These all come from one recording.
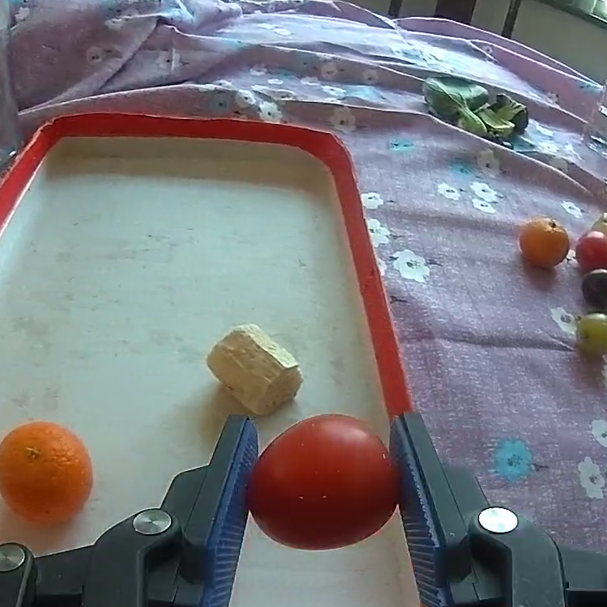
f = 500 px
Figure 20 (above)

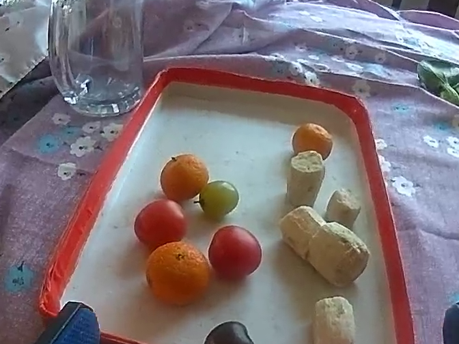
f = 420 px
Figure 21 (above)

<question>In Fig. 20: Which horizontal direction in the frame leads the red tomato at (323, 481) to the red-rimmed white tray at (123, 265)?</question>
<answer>left</answer>
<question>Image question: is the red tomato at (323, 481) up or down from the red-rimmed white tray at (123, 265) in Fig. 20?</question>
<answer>down</answer>
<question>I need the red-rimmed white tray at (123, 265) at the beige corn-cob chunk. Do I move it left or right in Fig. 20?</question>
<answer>right</answer>
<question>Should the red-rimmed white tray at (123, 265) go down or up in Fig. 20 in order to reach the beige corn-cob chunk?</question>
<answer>down</answer>
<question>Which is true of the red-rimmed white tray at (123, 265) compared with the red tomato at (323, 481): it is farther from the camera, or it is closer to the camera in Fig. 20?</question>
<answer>farther</answer>
